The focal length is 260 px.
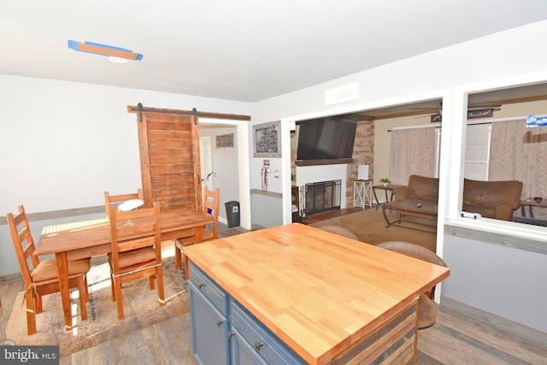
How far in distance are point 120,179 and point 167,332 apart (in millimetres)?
2335

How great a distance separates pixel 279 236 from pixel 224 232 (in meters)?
3.11

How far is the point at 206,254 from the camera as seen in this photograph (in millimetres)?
1622

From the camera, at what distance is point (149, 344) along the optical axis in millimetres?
2035

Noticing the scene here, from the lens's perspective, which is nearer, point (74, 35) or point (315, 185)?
point (74, 35)

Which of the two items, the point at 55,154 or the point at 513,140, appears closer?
the point at 55,154

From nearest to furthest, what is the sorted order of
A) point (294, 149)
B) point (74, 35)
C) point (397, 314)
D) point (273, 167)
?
point (397, 314), point (74, 35), point (273, 167), point (294, 149)

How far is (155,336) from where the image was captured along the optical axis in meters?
2.13

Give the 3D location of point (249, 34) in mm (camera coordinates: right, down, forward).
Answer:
(-190, -1152, 2033)

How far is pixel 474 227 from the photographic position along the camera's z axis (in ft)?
7.57

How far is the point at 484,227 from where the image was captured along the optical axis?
2254 millimetres

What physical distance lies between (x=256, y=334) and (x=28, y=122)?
3689 millimetres

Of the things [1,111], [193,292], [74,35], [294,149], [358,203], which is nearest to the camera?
[193,292]

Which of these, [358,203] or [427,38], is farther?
[358,203]

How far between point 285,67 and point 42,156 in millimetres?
3087

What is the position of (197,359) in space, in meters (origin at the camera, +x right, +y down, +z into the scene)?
(-0.52, 1.21, 1.79)

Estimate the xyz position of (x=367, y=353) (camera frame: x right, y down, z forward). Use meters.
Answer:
(0.37, 0.67, 1.02)

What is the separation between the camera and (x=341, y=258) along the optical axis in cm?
153

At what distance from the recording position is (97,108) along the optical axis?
135 inches

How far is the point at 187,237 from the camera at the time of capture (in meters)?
2.98

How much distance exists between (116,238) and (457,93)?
319 centimetres

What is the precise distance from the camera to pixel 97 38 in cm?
207

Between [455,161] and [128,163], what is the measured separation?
392 cm
